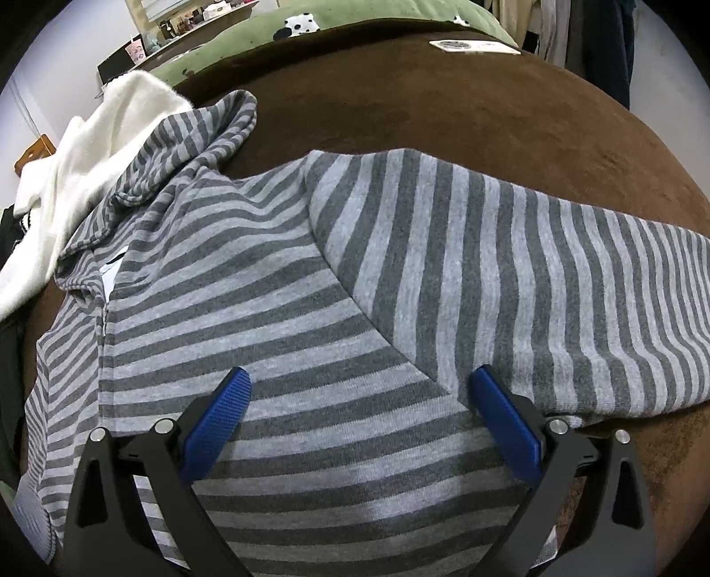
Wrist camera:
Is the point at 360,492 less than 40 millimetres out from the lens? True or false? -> False.
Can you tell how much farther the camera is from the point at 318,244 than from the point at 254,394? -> Roughly 27 millimetres.
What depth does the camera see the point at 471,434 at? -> Roughly 84 millimetres.
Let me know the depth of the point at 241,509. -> Roughly 82 millimetres.
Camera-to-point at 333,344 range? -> Roughly 111 millimetres.
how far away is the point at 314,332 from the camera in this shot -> Roughly 116 millimetres.
